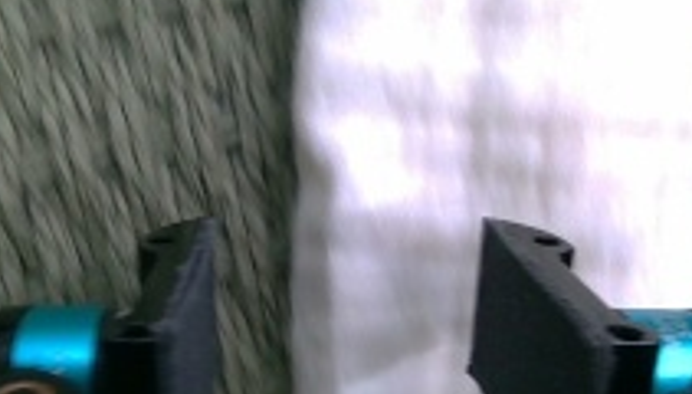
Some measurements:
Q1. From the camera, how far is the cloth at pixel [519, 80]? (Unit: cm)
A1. 10.5

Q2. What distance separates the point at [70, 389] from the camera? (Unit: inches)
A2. 2.7

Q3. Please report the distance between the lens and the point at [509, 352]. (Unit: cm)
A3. 9.0

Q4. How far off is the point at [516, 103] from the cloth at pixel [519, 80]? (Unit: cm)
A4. 0.3

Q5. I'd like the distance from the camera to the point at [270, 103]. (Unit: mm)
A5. 121

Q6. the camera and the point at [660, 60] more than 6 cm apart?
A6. Yes

